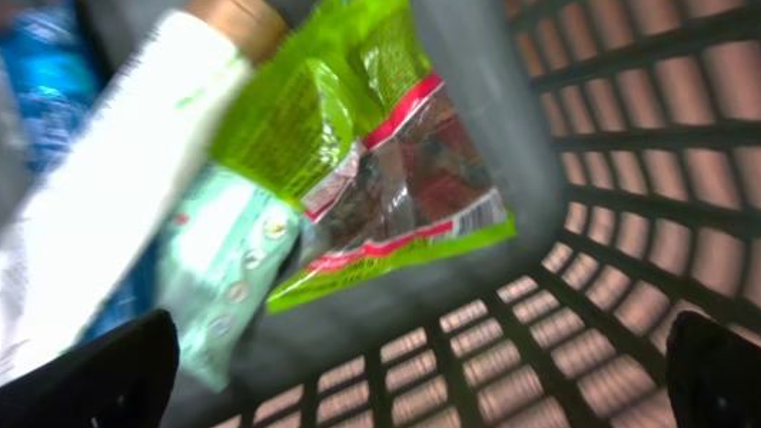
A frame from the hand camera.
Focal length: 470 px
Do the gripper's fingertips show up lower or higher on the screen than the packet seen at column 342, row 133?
Lower.
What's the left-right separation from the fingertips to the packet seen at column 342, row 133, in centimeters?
3.5 cm to the left.
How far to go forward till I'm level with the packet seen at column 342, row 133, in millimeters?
138 mm.
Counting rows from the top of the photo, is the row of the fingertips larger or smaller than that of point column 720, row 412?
Smaller.
